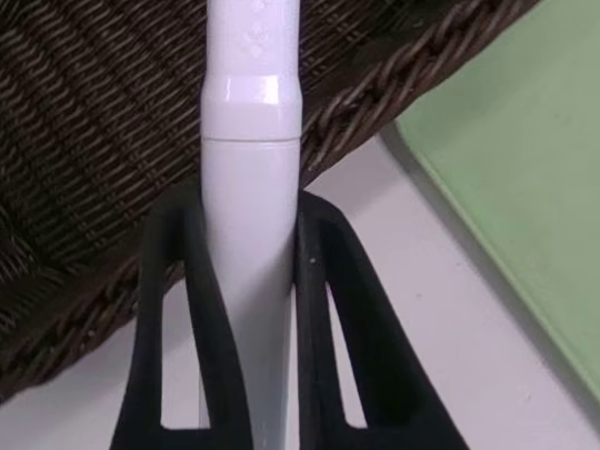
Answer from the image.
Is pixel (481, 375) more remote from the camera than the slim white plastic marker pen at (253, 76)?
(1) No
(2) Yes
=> 2
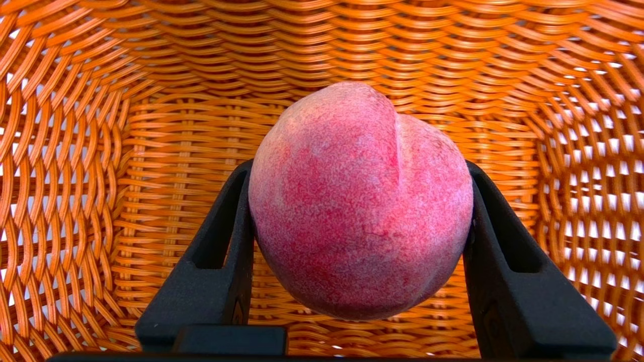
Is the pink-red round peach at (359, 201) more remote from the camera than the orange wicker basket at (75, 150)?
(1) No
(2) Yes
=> 1
